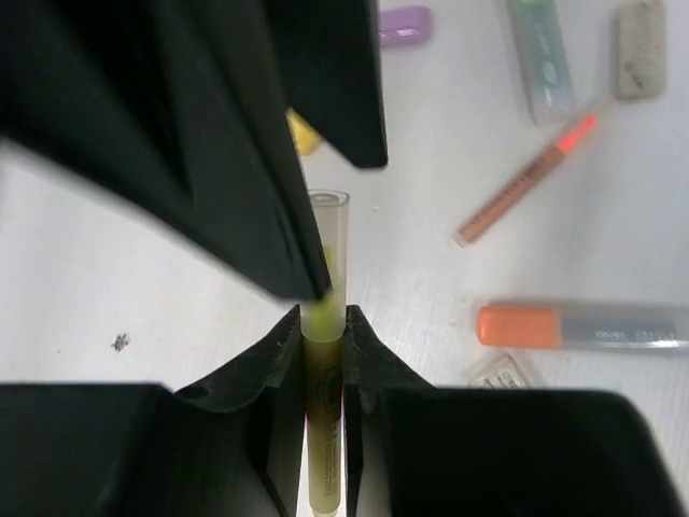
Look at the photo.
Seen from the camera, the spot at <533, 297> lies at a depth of 25 cm.
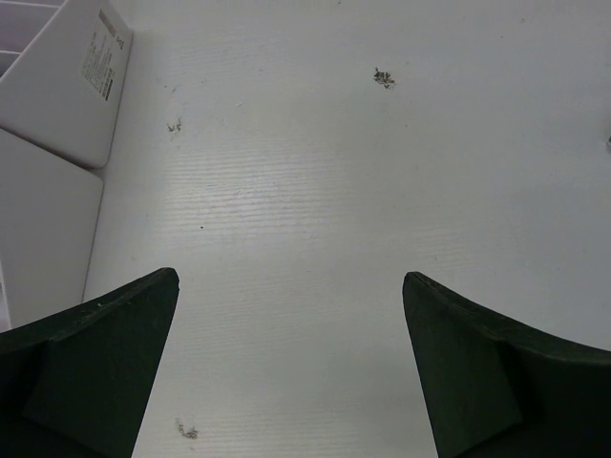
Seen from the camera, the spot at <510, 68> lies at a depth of 33 cm.
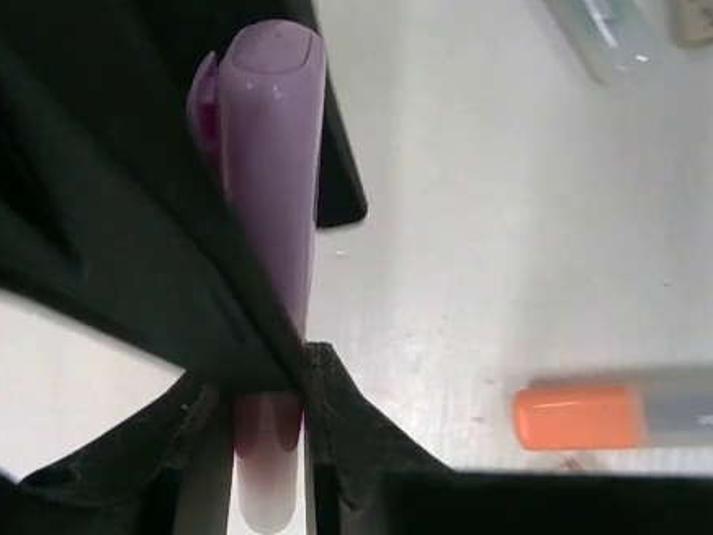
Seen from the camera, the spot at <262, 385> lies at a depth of 10 cm.
